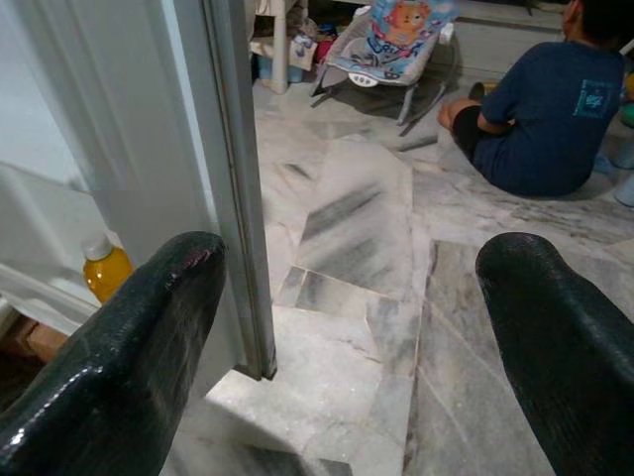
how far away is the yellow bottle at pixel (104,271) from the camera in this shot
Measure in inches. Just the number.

16.2

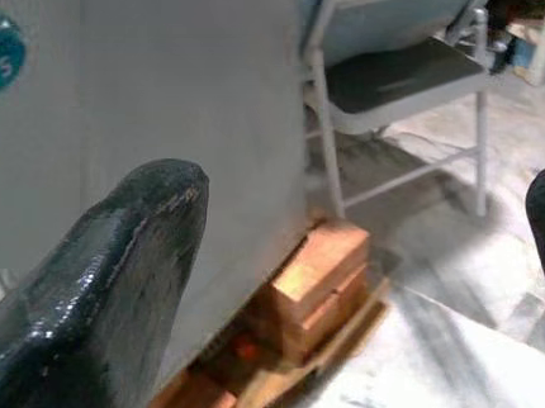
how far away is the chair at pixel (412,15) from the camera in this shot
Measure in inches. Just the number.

36.0

